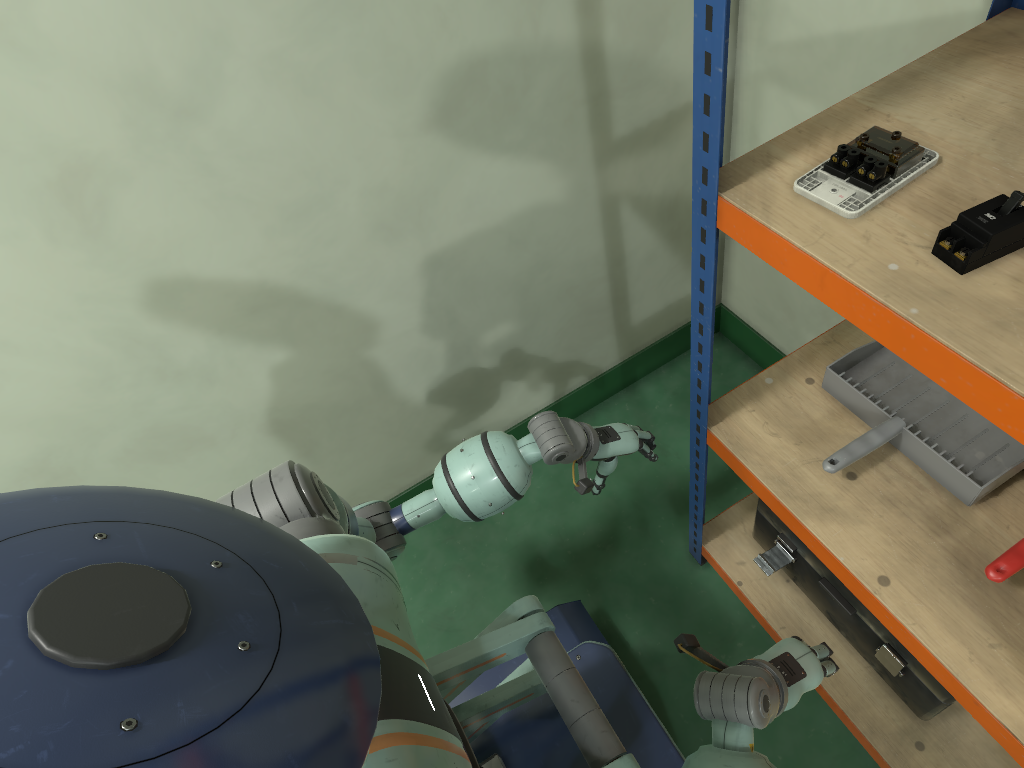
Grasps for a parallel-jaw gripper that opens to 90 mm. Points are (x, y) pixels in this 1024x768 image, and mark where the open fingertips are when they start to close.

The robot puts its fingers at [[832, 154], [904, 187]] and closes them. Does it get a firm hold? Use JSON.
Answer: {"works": true}

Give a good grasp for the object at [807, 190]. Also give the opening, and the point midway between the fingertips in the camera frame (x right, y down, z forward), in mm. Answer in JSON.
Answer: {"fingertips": [[833, 149], [899, 195]], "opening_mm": 89, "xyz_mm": [333, -200, 617]}

